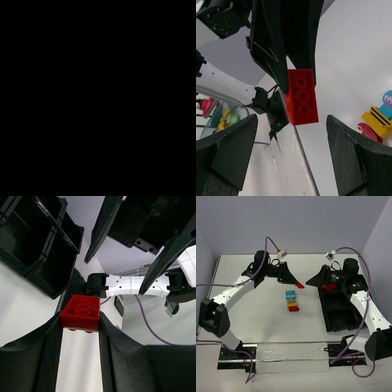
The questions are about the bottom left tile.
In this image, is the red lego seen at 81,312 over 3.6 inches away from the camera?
Yep
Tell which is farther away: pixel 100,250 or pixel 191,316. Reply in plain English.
The farther one is pixel 191,316.
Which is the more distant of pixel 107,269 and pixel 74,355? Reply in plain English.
Pixel 107,269 is further away.
